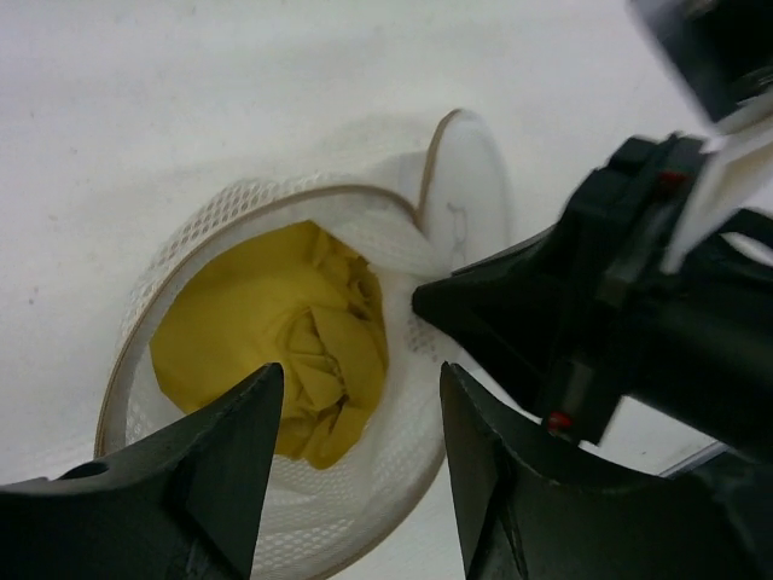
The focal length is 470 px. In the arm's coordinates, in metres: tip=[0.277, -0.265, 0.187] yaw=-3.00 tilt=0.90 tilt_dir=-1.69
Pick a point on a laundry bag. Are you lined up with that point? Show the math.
Laundry bag: pixel (388, 220)
Going straight down, the gripper lands at: (301, 336)
Gap right in the image ≈ 0.023 m
Gap up in the image ≈ 0.057 m
Image right, in the arm's axes = (cos(yaw), sin(yaw)) = (cos(-3.00), sin(-3.00)) = (-0.990, -0.141)
Image up, in the arm's axes = (-sin(yaw), cos(yaw)) = (0.141, -0.990)
Move = gap right × image right + gap up × image up = 0.023 × (-0.990, -0.141) + 0.057 × (0.141, -0.990) = (-0.015, -0.060) m
Goal = tip + move = (0.277, -0.265) + (-0.015, -0.060) = (0.262, -0.325) m
Distance to move = √((-0.015)² + (-0.060)²) = 0.062 m
Lined up (within 0.02 m)? 0.062 ≥ 0.02, so no
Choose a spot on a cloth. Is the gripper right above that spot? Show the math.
Cloth: pixel (291, 296)
Going straight down, the gripper lands at: (301, 336)
Gap right in the image ≈ -0.006 m
Gap up in the image ≈ 0.024 m
Image right, in the arm's axes = (cos(yaw), sin(yaw)) = (cos(-3.00), sin(-3.00)) = (-0.990, -0.141)
Image up, in the arm's axes = (-sin(yaw), cos(yaw)) = (0.141, -0.990)
Move = gap right × image right + gap up × image up = -0.006 × (-0.990, -0.141) + 0.024 × (0.141, -0.990) = (0.009, -0.023) m
Goal = tip + move = (0.277, -0.265) + (0.009, -0.023) = (0.286, -0.288) m
Distance to move = √(0.009² + (-0.023)²) = 0.025 m
Lined up (within 0.02 m)? 0.025 ≥ 0.02, so no
